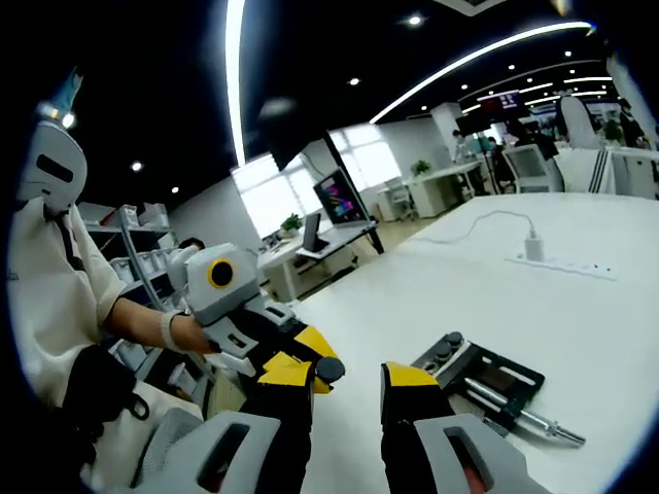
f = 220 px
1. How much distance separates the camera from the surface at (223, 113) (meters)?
about 2.15 m
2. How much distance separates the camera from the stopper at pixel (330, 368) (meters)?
about 0.13 m
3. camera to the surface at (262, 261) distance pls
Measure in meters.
about 2.33 m
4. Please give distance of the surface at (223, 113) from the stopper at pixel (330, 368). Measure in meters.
about 3.33 m
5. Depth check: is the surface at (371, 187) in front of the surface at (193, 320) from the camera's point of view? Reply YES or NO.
NO
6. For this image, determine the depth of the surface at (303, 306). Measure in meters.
about 0.68 m
